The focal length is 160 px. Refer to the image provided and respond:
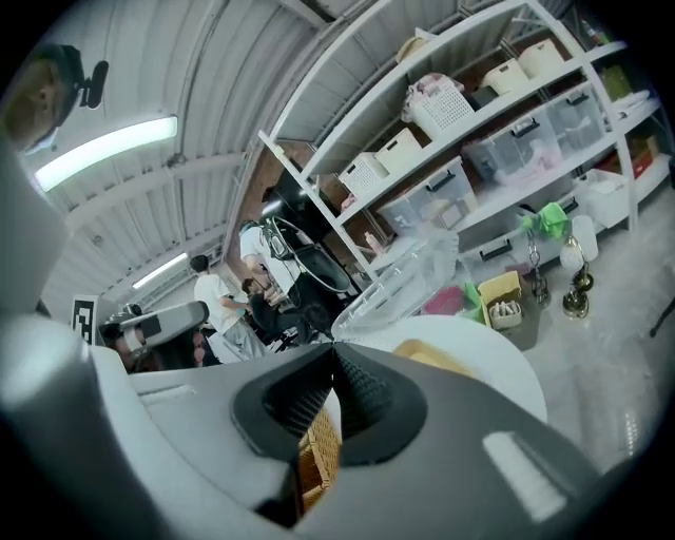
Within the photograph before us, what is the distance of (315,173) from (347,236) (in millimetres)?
553

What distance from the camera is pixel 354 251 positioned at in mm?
1173

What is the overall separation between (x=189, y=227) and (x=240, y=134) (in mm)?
2198

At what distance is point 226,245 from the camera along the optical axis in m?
3.895

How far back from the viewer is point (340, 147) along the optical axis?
3.159 feet

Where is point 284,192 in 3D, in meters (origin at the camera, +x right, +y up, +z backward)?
(-0.474, 0.724, -1.426)

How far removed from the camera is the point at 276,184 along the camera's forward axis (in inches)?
55.51

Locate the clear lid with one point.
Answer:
(406, 280)

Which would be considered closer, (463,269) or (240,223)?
(463,269)

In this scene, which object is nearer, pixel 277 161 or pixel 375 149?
pixel 375 149

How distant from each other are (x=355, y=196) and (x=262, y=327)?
6.344 feet

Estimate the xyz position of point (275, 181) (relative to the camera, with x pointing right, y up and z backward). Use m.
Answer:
(-0.802, 1.194, -2.006)

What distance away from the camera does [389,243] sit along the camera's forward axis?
1.293m

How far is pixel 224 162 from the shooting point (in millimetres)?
1725

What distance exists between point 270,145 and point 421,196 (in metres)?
1.155

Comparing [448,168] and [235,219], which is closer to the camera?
[448,168]

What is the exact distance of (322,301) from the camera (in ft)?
3.892

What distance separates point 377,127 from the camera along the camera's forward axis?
3.203ft
